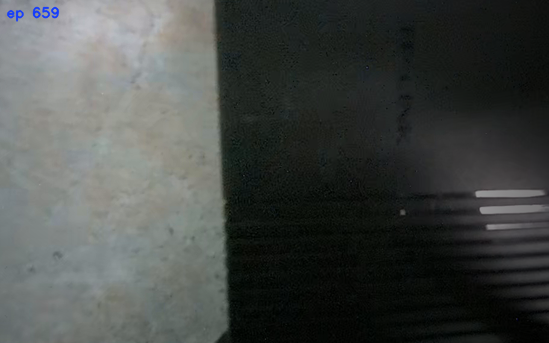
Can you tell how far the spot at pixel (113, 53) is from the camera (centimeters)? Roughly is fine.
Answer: 10
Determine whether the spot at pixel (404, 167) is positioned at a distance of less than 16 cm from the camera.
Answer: yes
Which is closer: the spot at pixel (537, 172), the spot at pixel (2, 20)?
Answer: spot at pixel (537, 172)
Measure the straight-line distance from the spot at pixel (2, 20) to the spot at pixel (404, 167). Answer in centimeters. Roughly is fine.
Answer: 9
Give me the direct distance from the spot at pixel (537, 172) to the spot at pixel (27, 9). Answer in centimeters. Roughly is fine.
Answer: 11
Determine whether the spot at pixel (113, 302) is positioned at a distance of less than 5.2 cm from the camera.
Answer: no
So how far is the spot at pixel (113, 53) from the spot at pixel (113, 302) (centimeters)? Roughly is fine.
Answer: 5
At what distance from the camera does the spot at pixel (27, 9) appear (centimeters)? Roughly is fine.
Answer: 10
